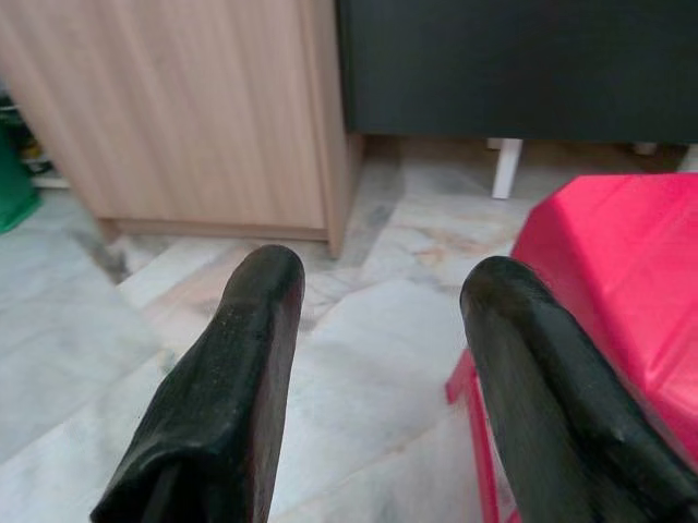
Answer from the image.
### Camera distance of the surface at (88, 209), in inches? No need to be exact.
about 39 inches

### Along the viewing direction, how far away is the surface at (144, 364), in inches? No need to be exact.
about 32 inches

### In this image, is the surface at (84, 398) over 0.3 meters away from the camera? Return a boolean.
true

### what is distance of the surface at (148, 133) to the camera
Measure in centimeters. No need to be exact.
about 82 centimeters

